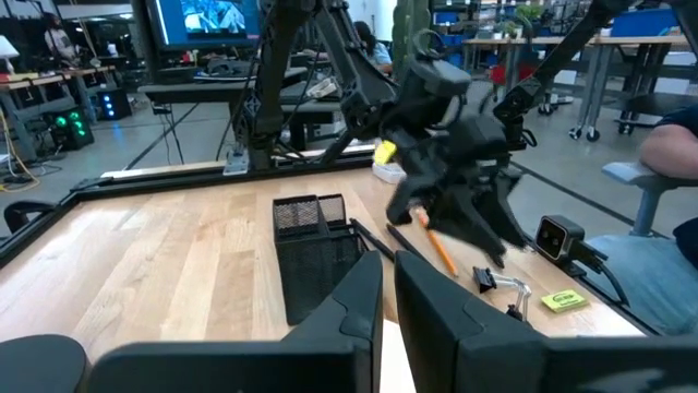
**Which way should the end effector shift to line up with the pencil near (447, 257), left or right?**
Right.

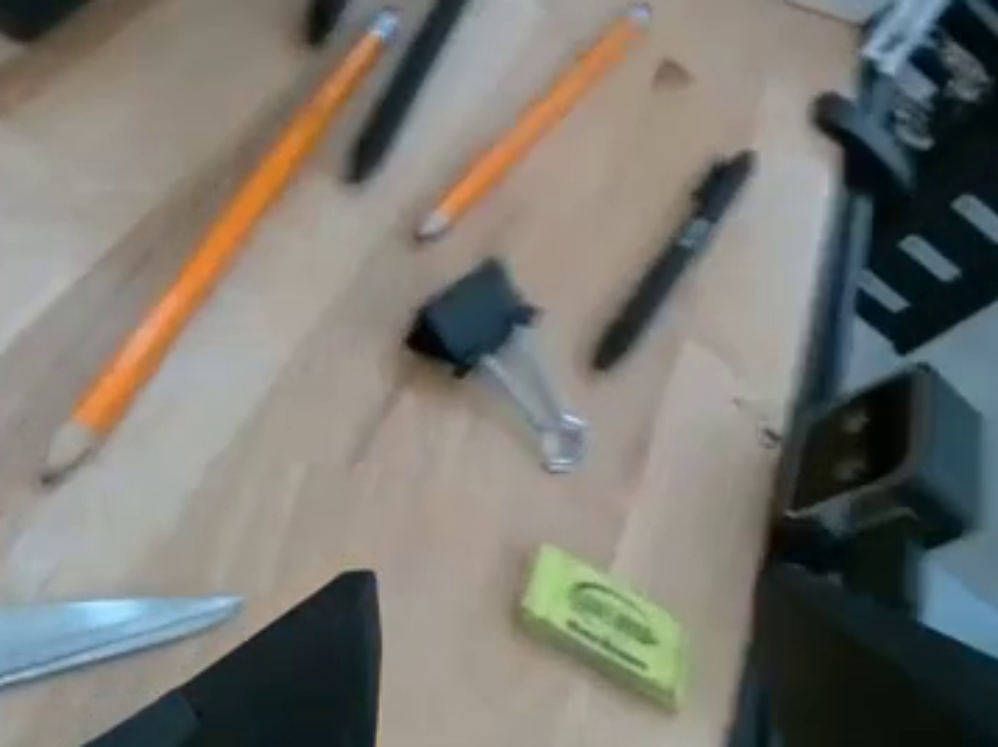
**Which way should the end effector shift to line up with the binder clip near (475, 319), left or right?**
Left.

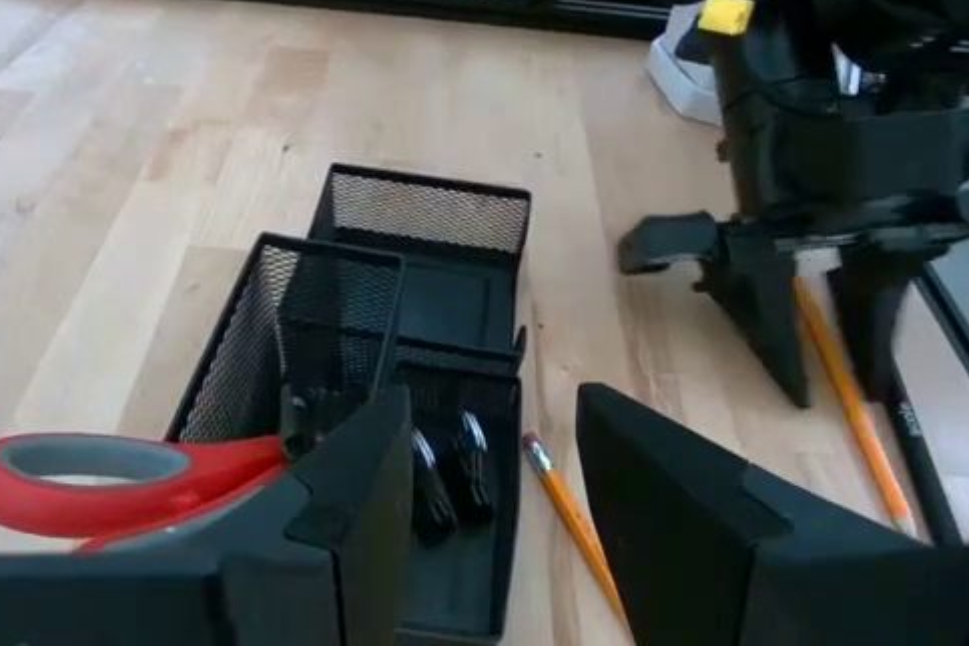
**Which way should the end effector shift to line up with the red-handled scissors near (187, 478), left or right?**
Left.

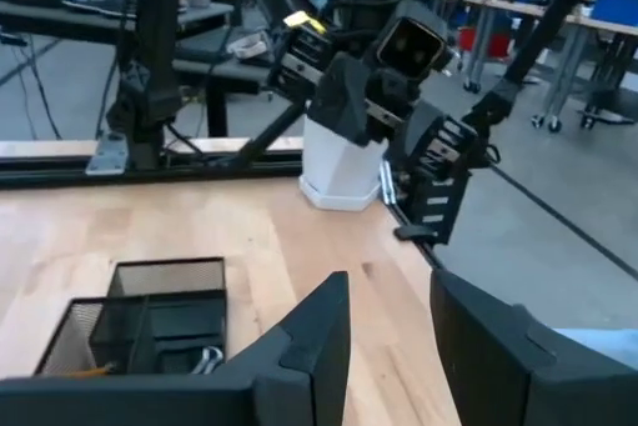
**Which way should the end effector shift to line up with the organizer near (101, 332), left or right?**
Left.

